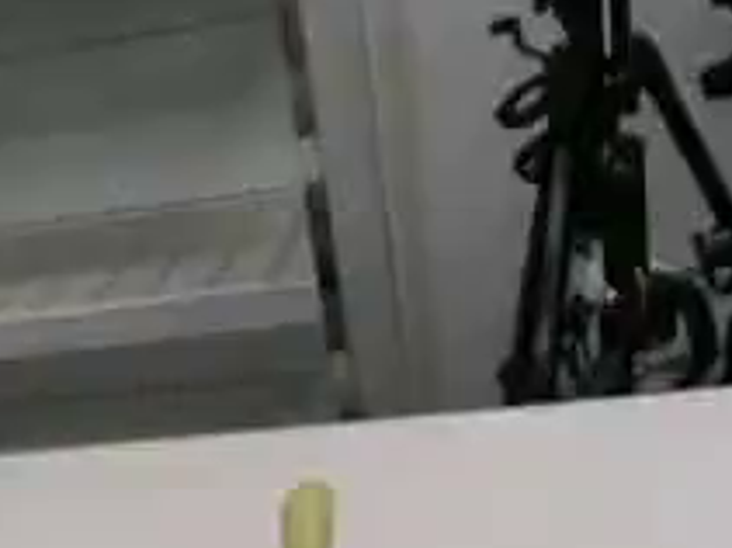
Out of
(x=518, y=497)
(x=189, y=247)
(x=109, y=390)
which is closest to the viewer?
(x=518, y=497)

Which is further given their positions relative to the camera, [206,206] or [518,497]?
[206,206]

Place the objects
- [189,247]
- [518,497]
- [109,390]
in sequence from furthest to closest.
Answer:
[109,390], [189,247], [518,497]

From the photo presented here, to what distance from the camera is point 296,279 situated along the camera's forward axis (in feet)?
3.419

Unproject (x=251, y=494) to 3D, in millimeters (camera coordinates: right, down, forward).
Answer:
(-53, 100, 514)

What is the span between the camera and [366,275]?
0.976 metres

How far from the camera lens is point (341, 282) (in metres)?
0.931

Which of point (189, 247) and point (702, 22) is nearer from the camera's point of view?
point (189, 247)

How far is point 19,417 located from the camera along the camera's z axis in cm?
145.8

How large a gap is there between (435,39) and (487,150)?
0.158m

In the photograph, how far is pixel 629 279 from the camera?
1.027m

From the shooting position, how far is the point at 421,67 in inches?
59.93

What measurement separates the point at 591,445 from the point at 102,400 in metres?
1.029

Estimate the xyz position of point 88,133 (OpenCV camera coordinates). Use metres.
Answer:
(-0.342, -0.170, 1.405)

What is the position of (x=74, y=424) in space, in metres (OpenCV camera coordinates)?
(-0.377, 0.194, 1.448)

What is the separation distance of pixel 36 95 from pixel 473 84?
21.92 inches

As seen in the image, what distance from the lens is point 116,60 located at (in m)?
1.377

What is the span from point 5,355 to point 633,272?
0.578m

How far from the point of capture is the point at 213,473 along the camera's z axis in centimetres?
54.0

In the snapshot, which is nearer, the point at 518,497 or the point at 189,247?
the point at 518,497

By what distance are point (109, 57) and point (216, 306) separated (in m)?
0.484

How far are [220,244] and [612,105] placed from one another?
1.429 feet

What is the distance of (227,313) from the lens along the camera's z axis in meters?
1.028
